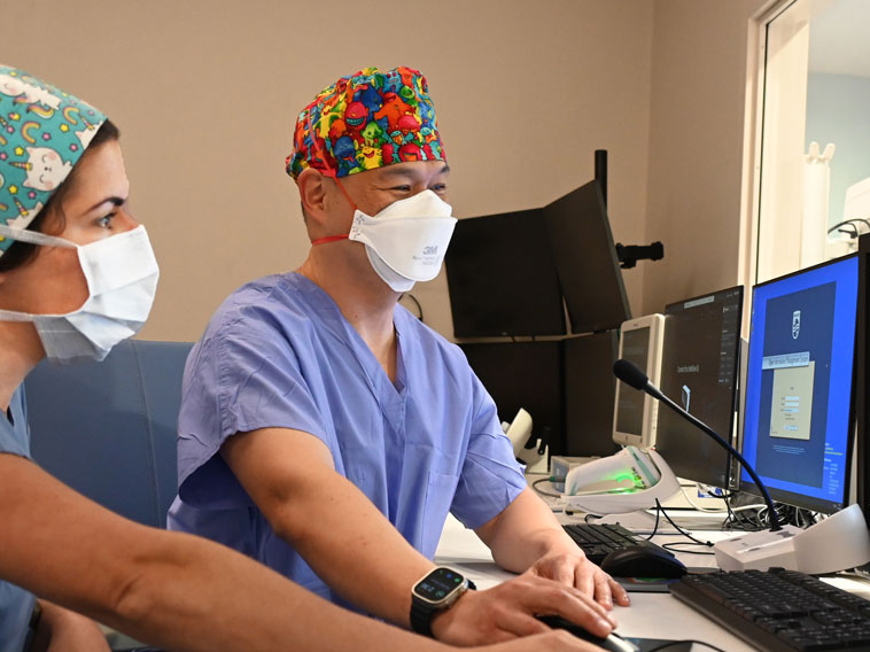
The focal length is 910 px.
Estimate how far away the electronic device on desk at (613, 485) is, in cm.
190.8
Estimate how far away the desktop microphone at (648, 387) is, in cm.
157.5
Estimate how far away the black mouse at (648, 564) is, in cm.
127.0
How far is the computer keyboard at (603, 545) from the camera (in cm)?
151.9
